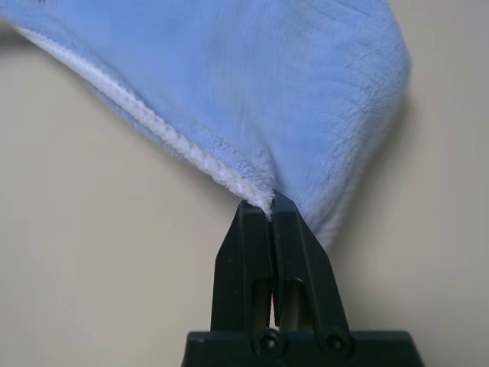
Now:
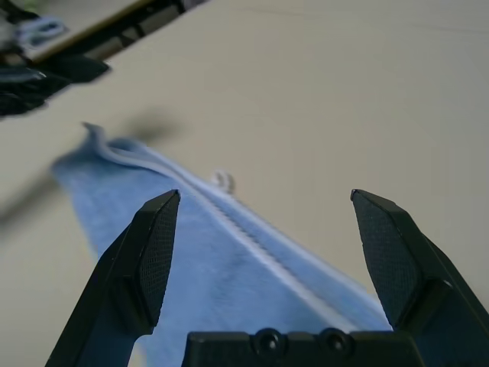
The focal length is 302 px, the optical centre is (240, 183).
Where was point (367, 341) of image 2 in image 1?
on the gripper
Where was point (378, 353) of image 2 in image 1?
on the gripper
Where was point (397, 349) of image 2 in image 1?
on the gripper
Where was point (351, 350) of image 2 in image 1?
on the gripper
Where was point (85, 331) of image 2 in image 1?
on the gripper
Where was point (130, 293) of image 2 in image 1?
on the gripper
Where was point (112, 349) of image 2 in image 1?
on the gripper
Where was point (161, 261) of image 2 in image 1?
on the gripper
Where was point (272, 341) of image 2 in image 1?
on the gripper
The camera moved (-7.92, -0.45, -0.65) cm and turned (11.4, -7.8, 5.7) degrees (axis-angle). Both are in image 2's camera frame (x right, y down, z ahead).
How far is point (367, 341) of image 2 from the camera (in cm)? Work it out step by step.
Match in image 1: it moves with the camera, so can't triangulate
Depth by eye ~ 6.4 cm
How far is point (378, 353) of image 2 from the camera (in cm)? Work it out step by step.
Match in image 1: it moves with the camera, so can't triangulate
Depth by eye ~ 6.1 cm
